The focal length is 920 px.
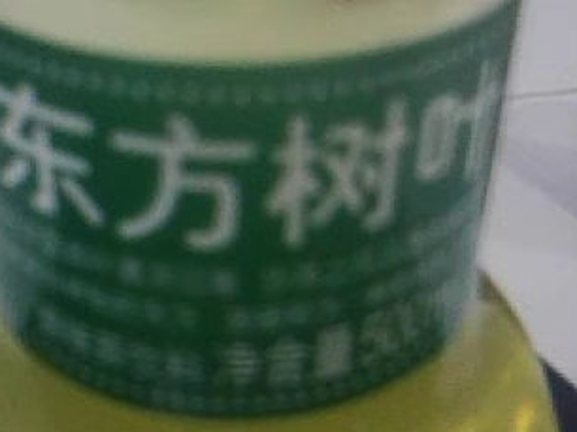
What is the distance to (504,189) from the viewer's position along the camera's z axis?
1.489 feet

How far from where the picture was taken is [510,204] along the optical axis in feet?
1.46

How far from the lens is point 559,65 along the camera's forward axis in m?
0.55

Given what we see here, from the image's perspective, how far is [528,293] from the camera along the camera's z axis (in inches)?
15.70

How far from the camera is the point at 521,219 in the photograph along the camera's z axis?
1.432 ft
